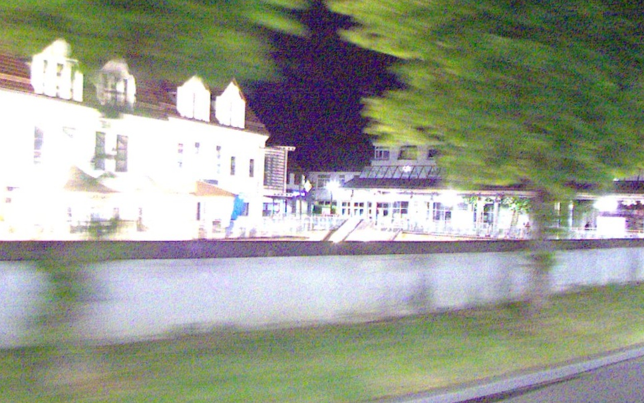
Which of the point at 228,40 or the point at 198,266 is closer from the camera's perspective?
the point at 228,40

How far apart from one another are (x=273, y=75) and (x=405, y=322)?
401 cm

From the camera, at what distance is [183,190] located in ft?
108

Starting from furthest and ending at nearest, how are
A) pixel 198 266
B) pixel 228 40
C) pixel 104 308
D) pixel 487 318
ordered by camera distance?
1. pixel 487 318
2. pixel 198 266
3. pixel 104 308
4. pixel 228 40

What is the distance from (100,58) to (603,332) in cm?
702

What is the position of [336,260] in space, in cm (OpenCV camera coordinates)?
(18, 77, 906)

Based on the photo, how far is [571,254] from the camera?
14.2 metres

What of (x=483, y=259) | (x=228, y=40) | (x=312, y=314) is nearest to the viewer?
(x=228, y=40)

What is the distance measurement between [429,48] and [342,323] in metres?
3.29

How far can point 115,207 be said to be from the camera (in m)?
5.02

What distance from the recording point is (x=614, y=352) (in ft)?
26.6

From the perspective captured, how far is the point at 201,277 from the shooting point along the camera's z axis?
7.58m

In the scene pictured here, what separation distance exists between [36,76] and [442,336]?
2892cm

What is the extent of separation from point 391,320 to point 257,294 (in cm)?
175

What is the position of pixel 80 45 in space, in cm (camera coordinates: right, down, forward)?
(-188, -117, 489)

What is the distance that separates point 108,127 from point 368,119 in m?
6.97

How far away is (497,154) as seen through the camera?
10.3 m

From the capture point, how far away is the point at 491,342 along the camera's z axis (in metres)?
7.55

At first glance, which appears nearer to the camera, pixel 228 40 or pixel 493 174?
pixel 228 40

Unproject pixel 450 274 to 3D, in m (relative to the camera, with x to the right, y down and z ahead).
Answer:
(1.98, 1.11, 10.94)

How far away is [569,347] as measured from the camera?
25.6ft

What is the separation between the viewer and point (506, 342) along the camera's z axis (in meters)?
7.84

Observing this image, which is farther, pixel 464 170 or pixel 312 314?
pixel 464 170
